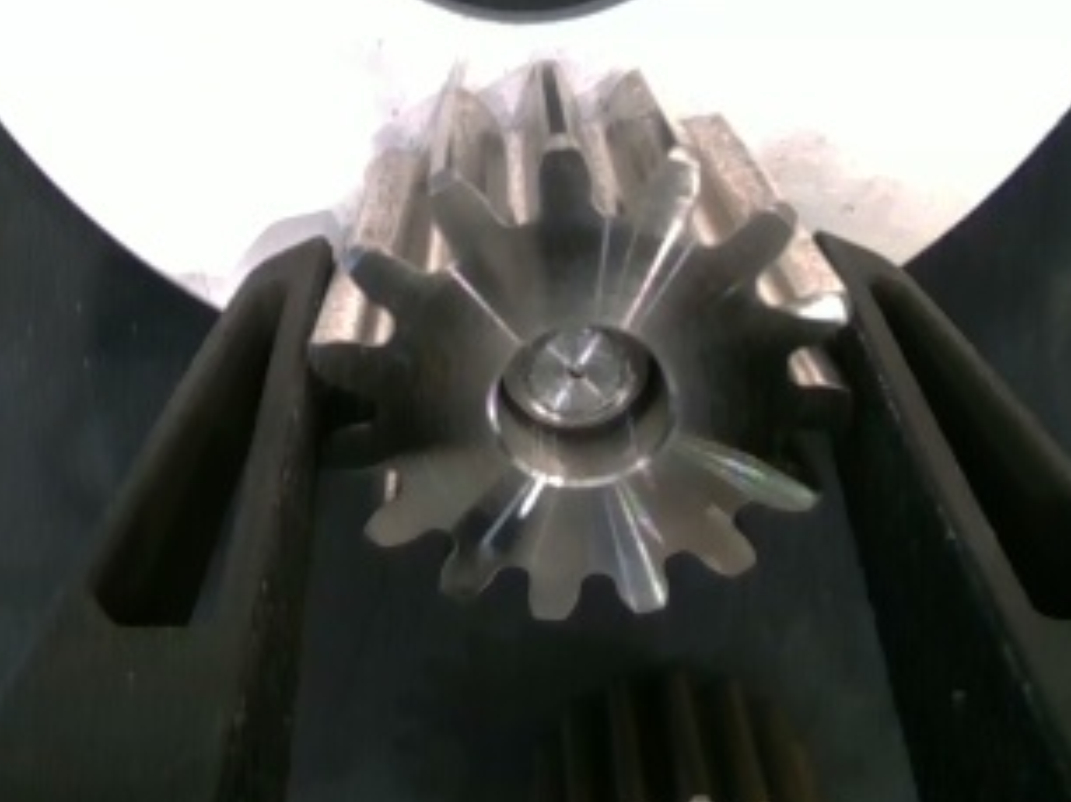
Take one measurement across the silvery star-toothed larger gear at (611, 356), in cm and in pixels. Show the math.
Actual span ≈ 4.4 cm
Edges: (344, 267), (808, 422)
Apparent span = √((808 − 344)² + (422 − 267)²) = 489 px
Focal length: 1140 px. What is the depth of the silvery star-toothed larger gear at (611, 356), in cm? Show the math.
Distance = focal length × actual span / apparent span = 1140 × 4.4 / 489 = 10.3 cm
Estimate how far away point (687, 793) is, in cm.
14.5
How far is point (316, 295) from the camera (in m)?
0.109
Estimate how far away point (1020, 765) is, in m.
0.072
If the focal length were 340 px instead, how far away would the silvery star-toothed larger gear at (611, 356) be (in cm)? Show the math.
Distance = focal length × actual span / apparent span = 340 × 4.4 / 489 = 3.1 cm
